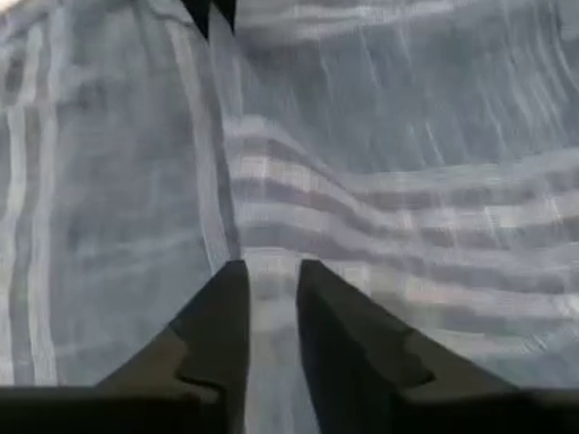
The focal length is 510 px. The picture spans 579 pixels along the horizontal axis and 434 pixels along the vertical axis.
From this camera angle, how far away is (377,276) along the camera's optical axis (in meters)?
0.166

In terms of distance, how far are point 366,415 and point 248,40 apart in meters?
0.182

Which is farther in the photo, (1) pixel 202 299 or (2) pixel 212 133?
(2) pixel 212 133

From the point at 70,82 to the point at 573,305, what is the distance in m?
0.225

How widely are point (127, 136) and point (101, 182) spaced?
0.96 inches

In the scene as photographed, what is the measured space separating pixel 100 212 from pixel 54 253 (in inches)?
0.95

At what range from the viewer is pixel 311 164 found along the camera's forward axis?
0.188 metres

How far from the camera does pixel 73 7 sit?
262mm

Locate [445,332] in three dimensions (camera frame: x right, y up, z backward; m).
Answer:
(0.044, -0.033, -0.156)

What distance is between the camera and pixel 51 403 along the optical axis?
0.034 metres

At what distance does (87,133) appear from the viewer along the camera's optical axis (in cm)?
22.2

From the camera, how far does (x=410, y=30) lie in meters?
0.209

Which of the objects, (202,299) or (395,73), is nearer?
(202,299)

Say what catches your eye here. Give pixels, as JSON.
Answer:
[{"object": "shirt", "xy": [243, 235]}]

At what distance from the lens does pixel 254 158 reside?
0.188 m

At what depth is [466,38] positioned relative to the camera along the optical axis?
20.4 centimetres

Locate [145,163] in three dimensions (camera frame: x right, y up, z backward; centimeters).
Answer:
(-6.0, 2.2, -20.8)
